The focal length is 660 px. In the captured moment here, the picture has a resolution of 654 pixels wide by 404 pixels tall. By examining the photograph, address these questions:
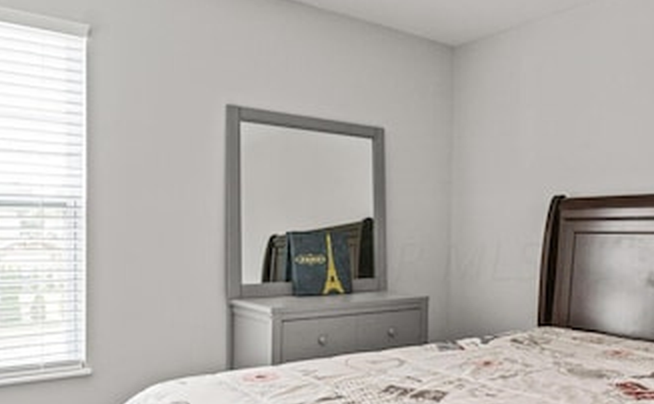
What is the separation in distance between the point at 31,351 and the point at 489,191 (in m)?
2.60

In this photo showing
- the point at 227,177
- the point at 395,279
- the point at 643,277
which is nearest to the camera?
the point at 643,277

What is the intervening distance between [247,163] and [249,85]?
403mm

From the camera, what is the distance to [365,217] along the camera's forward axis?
390 cm

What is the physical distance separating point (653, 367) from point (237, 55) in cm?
247

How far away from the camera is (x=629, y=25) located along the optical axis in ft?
10.6

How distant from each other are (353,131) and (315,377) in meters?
2.04

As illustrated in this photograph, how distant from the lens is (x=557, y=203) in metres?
3.42

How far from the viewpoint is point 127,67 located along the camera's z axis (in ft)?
10.5

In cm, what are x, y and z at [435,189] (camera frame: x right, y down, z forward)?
(71, -8, 423)

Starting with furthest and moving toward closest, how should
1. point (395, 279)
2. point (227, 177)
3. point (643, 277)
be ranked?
point (395, 279) > point (227, 177) > point (643, 277)

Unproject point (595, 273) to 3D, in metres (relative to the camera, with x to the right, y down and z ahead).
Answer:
(1.34, 0.35, 3.13)

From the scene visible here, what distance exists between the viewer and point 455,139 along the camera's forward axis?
14.1 ft

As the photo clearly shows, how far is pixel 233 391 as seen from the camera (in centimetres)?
194

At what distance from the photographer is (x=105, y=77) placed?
10.3 ft

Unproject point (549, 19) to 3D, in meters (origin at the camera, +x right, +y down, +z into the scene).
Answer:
(1.26, -1.03, 3.68)

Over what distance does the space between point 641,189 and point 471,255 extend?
1.26 meters

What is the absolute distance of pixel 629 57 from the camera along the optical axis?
322cm

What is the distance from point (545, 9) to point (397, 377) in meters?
2.41

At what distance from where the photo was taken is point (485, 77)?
4.11 metres

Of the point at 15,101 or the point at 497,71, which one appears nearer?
the point at 15,101

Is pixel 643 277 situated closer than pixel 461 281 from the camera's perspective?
Yes

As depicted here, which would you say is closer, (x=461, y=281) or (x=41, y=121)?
(x=41, y=121)
